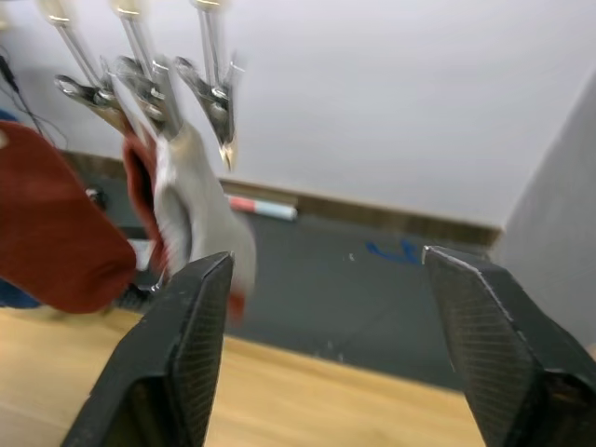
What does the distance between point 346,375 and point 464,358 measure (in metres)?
0.247

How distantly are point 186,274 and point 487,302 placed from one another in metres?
0.063

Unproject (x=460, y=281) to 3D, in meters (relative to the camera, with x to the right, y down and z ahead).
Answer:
(0.037, 0.014, 0.083)

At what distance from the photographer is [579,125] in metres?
0.788

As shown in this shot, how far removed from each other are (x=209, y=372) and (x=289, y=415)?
243mm

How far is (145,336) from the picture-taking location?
2.52 inches

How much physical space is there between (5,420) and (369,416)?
0.965ft

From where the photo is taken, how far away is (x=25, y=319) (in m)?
0.344

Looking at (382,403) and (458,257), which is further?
(382,403)

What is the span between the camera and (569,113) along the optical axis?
83.4 cm

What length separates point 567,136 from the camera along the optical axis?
823 millimetres

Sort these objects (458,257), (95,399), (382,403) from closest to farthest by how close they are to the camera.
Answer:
(95,399)
(458,257)
(382,403)

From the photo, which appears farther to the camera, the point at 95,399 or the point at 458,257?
the point at 458,257

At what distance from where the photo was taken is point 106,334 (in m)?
0.332

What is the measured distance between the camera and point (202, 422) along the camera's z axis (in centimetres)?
7.2

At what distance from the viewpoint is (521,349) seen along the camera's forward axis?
62 mm

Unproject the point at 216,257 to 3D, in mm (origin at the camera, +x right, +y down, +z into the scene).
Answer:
(-22, 10, 95)

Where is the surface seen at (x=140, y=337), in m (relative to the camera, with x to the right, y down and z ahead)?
(-0.029, 0.021, 0.064)

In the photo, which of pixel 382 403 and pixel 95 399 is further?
pixel 382 403

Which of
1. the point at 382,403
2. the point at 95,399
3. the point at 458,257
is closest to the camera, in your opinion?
the point at 95,399

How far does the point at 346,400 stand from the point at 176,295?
265mm

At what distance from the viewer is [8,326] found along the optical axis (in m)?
0.341
